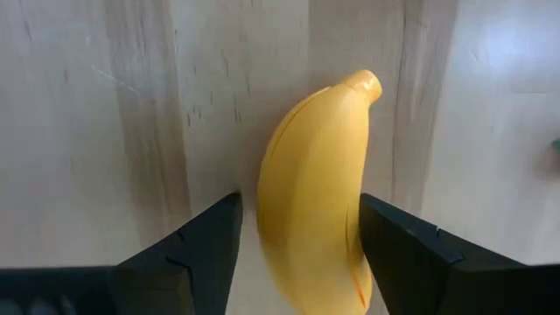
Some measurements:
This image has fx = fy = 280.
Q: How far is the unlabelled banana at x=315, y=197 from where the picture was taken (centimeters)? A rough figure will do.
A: Around 9 cm
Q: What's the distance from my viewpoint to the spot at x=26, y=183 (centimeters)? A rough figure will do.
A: Around 9 cm
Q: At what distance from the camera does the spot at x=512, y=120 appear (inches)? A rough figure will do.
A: Around 5 in
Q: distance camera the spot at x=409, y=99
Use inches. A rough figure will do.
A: Around 4 in
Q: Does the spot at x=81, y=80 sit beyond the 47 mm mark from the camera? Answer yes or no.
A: Yes
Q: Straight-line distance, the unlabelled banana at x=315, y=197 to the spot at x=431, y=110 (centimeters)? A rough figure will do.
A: Around 6 cm
